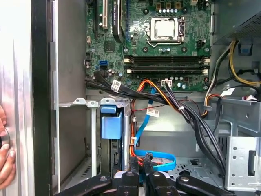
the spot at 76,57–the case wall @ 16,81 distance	18.2 cm.
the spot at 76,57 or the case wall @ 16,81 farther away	The case wall @ 16,81.
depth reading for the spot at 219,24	28.9 cm.
